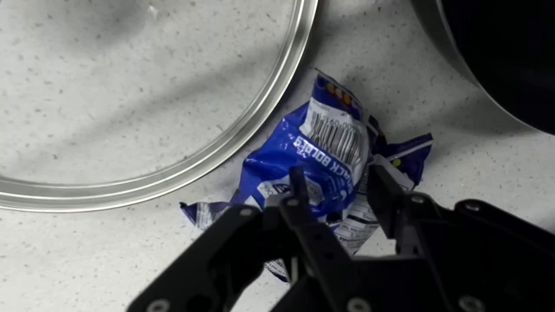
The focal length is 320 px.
[request] How much is the distance from point <37, 131> to point <27, 21> (m)? Number only.
[reply] 0.060
[request] From where the camera stands, is point <302, 218> or the crumpled blue snack bag at pixel <278, 160> closer?
[reply] point <302, 218>
[request] So how far away from us is point <525, 141> in this picture (m)? Number only.
[reply] 0.241
[request] How far back from the lens is point <176, 90> (m)? Number only.
[reply] 0.183
[request] Less than 0.1 m between the lens and point <78, 83>? (yes/no)
[reply] no
[request] Where along the depth axis is point <37, 131>, counting from the camera (m)? Number only.
[reply] 0.182
